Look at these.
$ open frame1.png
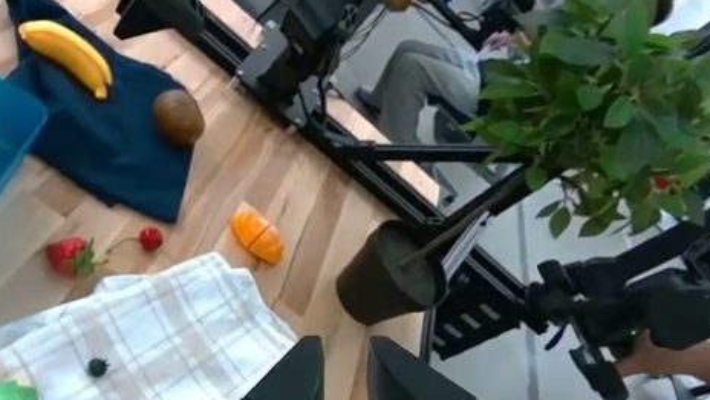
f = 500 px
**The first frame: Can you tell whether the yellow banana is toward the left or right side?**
Left

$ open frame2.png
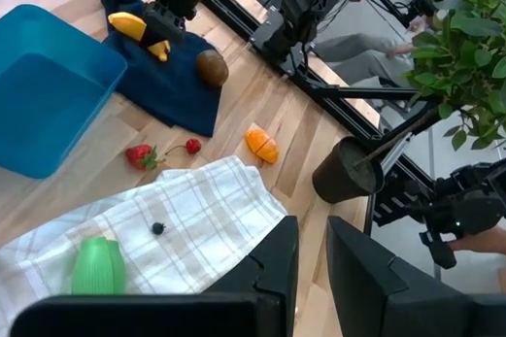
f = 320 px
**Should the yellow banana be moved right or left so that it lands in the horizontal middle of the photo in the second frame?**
Right

